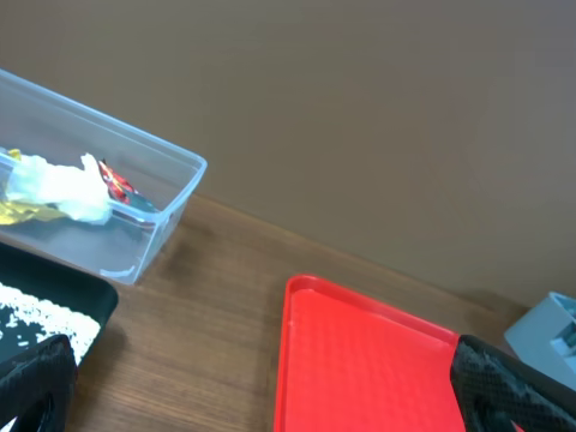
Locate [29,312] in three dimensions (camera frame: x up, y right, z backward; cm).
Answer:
(-8.2, -22.1, -31.8)

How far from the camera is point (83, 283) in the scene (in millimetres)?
335

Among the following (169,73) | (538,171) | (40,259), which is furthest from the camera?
(538,171)

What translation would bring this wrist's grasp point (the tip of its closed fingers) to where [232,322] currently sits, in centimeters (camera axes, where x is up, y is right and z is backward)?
(-8.1, -5.5, -32.4)

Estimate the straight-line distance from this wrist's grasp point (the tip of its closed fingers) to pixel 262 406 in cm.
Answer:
28.9

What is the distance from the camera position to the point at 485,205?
63.6 cm

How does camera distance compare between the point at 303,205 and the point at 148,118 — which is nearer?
the point at 148,118

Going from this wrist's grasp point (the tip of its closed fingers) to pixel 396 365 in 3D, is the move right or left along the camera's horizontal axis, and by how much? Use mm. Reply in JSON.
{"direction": "right", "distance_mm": 136}

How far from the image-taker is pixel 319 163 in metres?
0.603

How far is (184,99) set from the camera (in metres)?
0.557

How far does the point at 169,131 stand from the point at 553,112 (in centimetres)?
55.4

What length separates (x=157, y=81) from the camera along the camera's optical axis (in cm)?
54.5

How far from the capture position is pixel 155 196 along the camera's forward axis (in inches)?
20.37

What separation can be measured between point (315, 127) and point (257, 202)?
15.0cm

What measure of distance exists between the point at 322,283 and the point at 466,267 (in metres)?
0.309

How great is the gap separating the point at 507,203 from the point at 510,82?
19.0 centimetres

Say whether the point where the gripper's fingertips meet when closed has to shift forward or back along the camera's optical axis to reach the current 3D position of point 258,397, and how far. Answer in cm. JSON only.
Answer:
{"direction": "forward", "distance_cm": 25.9}

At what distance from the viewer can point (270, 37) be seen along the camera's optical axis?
521 mm

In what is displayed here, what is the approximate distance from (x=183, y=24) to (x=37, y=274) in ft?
1.200

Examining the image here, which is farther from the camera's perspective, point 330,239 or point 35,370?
point 330,239

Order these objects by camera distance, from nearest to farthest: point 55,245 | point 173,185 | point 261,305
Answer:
point 55,245
point 261,305
point 173,185

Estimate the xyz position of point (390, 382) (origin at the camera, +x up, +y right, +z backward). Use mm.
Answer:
(-188, 115, -445)

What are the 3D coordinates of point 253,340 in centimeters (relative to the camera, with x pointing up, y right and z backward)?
(-13.2, -3.7, -41.1)

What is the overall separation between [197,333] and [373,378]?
0.669ft

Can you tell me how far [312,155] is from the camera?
1.958 ft

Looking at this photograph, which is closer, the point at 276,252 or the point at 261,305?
the point at 261,305

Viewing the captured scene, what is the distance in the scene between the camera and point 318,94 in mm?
555
